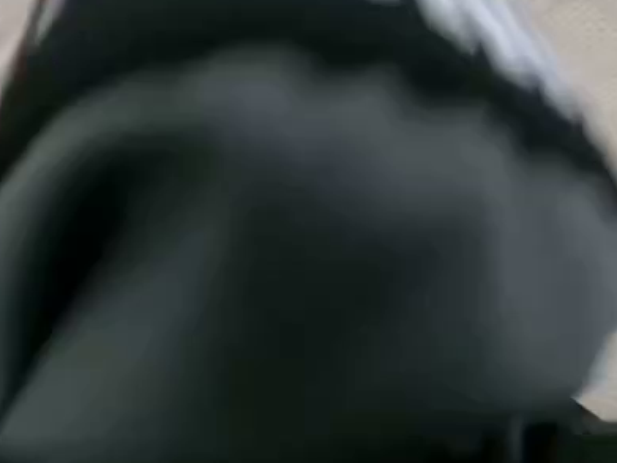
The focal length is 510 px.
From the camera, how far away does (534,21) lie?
218 mm

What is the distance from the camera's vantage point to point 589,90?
23.2 cm

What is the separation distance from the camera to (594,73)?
222mm

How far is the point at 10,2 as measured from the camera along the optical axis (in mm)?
196

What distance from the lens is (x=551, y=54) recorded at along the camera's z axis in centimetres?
22.8

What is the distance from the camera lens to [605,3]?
19.2cm

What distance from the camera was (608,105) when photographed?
0.232 meters

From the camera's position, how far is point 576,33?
0.211 meters
